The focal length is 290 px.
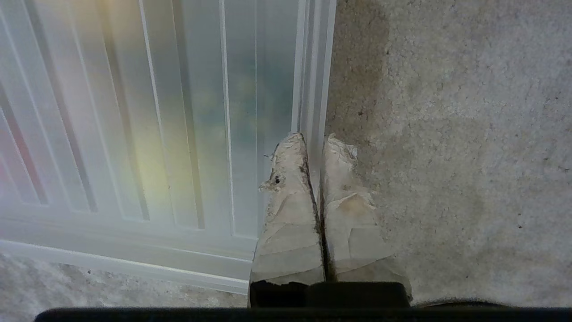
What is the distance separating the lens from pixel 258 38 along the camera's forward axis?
0.18 m

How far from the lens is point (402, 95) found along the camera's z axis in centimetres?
19.6

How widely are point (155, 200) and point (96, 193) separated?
58 millimetres

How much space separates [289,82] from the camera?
0.19 metres

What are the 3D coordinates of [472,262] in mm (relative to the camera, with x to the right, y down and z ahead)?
(156, 83, 243)

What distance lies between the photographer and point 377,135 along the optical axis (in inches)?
8.26

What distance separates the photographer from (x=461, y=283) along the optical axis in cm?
25.4

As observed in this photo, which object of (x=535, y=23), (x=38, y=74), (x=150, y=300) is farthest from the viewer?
(x=150, y=300)

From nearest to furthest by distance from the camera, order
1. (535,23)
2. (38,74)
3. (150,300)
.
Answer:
(535,23) → (38,74) → (150,300)

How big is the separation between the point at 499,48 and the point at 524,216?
0.13 metres

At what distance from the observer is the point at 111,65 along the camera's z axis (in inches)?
8.08

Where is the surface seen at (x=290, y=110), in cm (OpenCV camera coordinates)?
(0.2, -3.8, 20.3)

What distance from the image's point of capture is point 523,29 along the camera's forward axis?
169mm

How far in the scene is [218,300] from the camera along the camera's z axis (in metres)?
0.29

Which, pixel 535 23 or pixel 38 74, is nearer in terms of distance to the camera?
pixel 535 23

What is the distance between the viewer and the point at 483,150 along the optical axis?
20.2cm

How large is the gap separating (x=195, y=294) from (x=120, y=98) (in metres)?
0.20

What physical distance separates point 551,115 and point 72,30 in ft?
1.07

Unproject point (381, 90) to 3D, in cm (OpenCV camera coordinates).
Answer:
(6.4, -5.0, 19.6)

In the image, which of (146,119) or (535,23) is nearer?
(535,23)

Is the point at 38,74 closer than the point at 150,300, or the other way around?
the point at 38,74

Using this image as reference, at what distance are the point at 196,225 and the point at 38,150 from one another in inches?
5.95

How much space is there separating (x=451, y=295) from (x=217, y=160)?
240 mm
